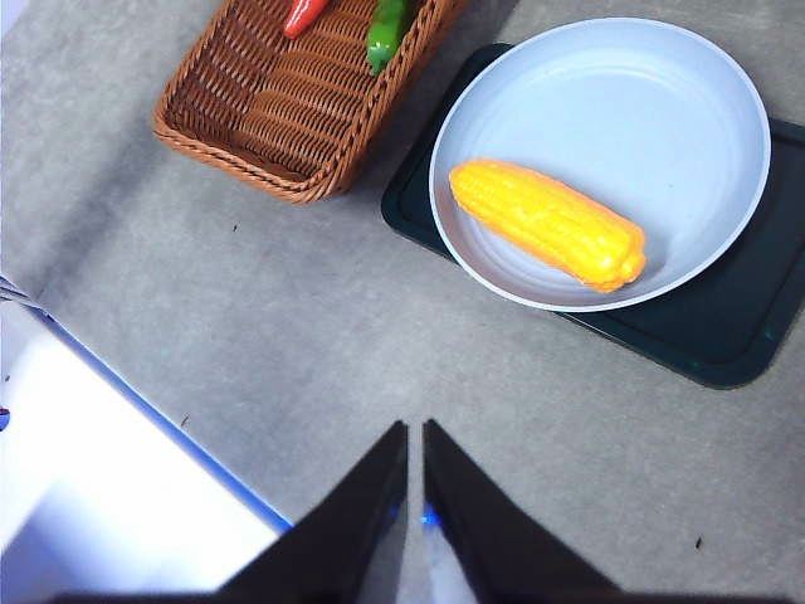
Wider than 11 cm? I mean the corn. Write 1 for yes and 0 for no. 0
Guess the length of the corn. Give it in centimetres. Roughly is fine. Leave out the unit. 13
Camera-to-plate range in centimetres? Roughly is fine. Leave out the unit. 36
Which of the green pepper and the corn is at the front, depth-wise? corn
